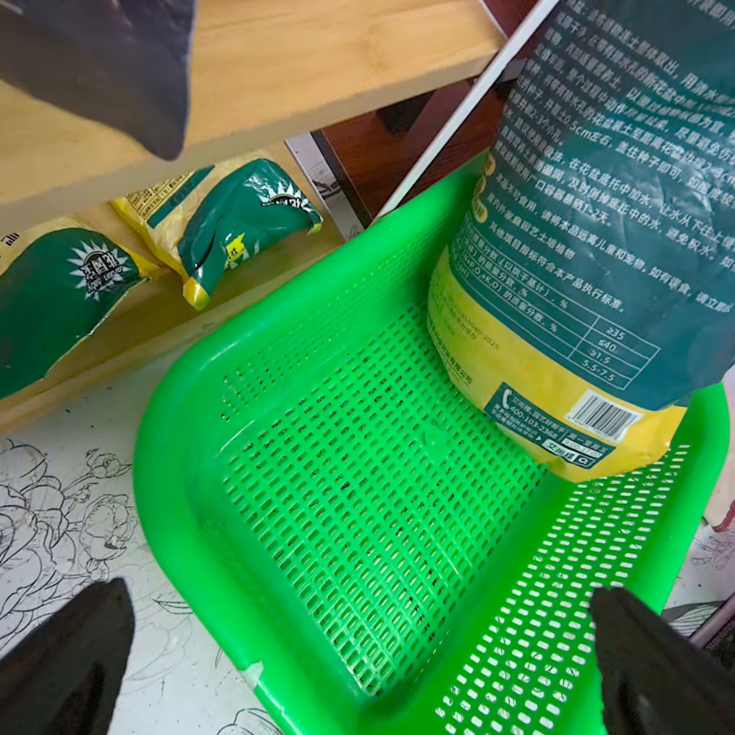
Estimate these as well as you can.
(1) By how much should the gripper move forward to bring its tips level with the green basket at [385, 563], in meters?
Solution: ~0.162 m.
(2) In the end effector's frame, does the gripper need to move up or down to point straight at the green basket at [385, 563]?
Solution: Down.
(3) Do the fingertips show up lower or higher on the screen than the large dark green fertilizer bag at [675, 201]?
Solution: Lower.
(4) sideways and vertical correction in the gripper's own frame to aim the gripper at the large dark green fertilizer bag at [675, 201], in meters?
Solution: Right by 0.145 m / up by 0.039 m.
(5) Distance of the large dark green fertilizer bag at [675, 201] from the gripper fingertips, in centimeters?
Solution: ~22.3 cm.
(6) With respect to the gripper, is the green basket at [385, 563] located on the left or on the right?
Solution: Right.
